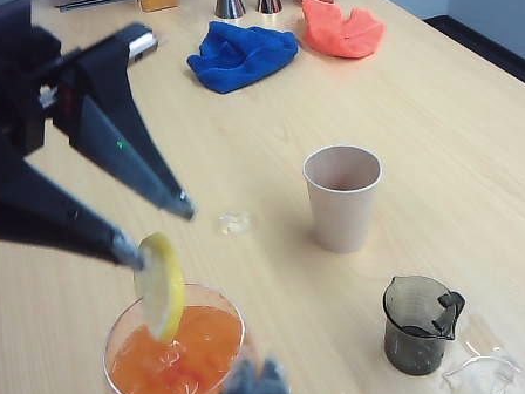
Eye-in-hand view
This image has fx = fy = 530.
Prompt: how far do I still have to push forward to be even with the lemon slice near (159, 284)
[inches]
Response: 4.8 in

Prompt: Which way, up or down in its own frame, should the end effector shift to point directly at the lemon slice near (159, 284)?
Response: Down

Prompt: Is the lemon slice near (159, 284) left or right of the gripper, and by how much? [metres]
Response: Left by 0.064 m

